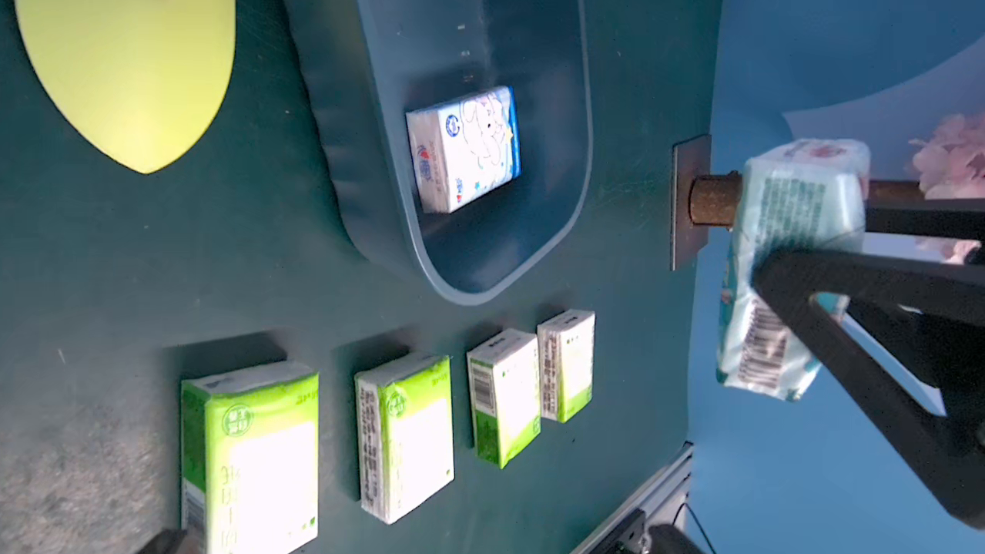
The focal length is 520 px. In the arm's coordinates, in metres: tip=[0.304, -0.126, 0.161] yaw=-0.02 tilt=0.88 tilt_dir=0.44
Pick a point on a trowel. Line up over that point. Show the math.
Trowel: pixel (119, 4)
Where the gripper would land: (134, 343)
Error right in the image: about -0.001 m
Error up in the image: about 0.114 m
Image right, in the arm's axes = (cos(yaw), sin(yaw)) = (cos(-0.02), sin(-0.02)) = (1.000, -0.020)
Image up, in the arm's axes = (-sin(yaw), cos(yaw)) = (0.020, 1.000)
Move = error right * image right + error up * image up = -0.001 * (1.000, -0.020) + 0.114 * (0.020, 1.000) = (0.001, 0.114) m
Target = tip + move = (0.304, -0.126) + (0.001, 0.114) = (0.305, -0.012) m
Length of the move = sqrt(0.001^2 + 0.114^2) = 0.114 m
Lined up to begin with (within 0.02 m)? 0.114 >= 0.02, so no
